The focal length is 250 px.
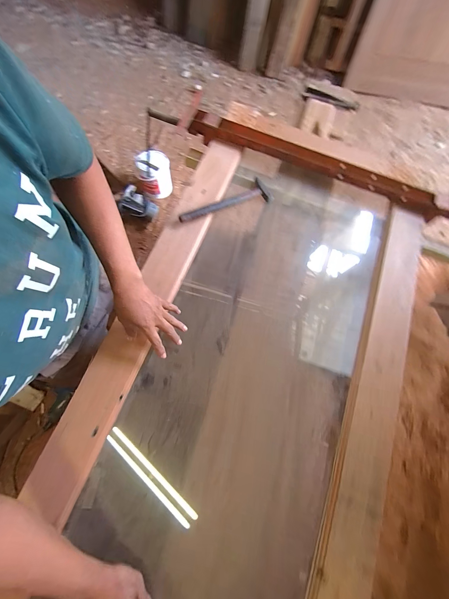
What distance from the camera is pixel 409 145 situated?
1878 millimetres

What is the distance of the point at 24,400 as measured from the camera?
3.778 ft

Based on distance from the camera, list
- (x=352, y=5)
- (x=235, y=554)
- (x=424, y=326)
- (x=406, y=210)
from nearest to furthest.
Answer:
(x=235, y=554)
(x=406, y=210)
(x=424, y=326)
(x=352, y=5)

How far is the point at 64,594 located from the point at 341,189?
1.114 m

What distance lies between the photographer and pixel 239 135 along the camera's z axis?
79.8 cm

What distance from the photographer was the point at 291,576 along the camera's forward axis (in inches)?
21.89

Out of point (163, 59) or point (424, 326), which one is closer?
point (424, 326)

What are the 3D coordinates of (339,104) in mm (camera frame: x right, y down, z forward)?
(441, -759, 1026)

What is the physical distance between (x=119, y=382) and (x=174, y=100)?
7.375 ft

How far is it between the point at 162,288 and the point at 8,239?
43.3 cm

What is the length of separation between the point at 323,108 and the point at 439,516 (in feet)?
4.492

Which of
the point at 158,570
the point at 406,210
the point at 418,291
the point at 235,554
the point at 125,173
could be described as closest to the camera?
the point at 158,570

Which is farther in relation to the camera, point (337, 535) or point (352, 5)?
point (352, 5)

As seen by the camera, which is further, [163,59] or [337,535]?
[163,59]

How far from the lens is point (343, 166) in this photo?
2.631 feet

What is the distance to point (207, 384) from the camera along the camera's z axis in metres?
0.590

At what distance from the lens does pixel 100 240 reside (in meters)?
0.430

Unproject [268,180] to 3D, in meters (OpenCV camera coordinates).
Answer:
(0.136, -0.379, 0.823)

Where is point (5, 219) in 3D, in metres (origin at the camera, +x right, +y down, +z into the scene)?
(-0.185, -0.066, 0.201)

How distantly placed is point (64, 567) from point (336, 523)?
518 millimetres

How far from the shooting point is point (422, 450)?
2.583 ft

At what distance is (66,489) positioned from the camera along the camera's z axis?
45.3 cm

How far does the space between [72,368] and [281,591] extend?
2.250 feet
